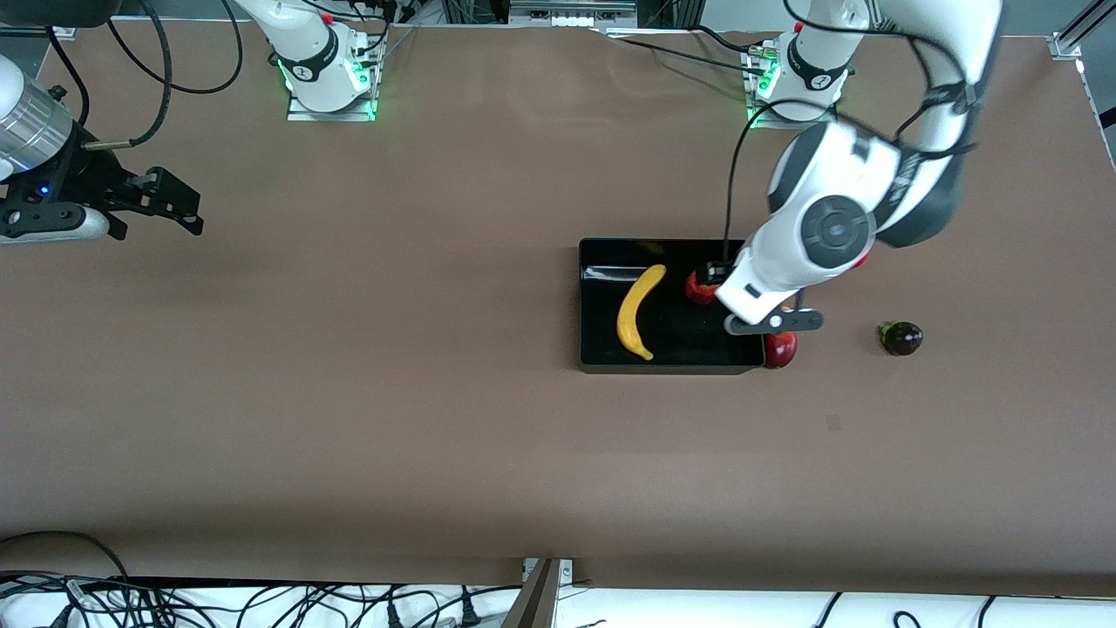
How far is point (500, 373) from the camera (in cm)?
107.7
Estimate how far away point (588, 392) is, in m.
1.06
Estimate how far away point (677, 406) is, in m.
1.06
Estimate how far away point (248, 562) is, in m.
0.97
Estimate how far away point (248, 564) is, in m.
0.97
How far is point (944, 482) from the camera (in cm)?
101.3
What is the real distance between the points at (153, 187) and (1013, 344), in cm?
140.0
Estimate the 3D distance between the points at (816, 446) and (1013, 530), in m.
0.35
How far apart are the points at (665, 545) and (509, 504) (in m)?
0.28
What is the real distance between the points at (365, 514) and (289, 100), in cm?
91.3
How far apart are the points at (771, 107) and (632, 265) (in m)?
0.50
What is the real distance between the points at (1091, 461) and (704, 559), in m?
0.73
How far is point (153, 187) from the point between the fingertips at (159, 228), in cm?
12.0
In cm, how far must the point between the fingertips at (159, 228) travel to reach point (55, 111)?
20.1
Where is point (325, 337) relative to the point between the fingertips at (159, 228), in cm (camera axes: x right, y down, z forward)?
2.6, 14.6, 42.1
